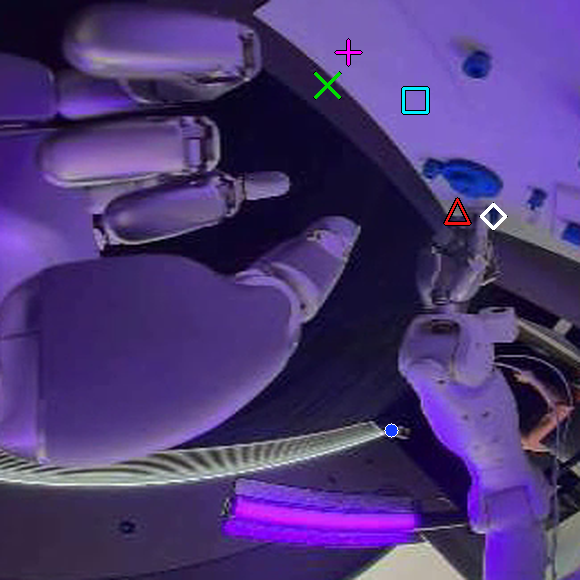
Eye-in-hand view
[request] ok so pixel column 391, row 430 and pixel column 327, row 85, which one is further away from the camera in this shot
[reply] Pixel column 391, row 430
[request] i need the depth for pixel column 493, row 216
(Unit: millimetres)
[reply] Roughly 294 millimetres
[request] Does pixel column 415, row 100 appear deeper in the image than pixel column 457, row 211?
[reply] No
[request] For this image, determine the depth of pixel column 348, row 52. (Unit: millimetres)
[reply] Roughly 140 millimetres
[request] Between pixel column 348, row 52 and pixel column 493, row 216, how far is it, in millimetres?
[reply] Roughly 261 millimetres
